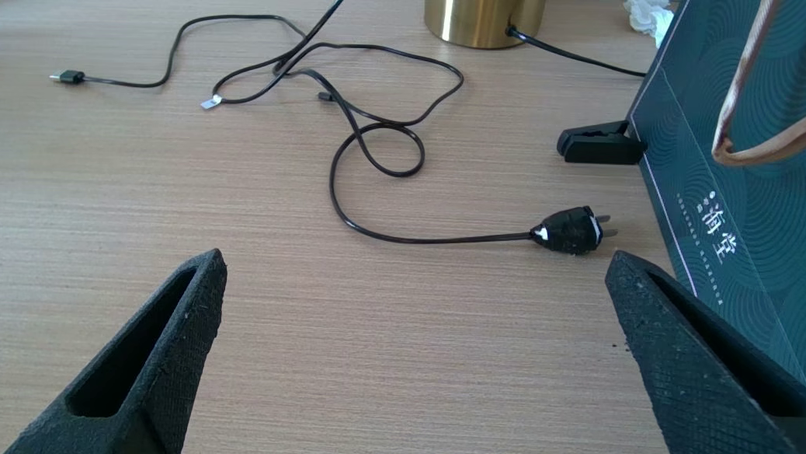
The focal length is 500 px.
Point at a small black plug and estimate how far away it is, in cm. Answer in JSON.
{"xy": [571, 234], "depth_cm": 33.6}
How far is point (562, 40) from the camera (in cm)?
49.3
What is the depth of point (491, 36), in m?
0.476
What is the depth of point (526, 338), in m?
0.308
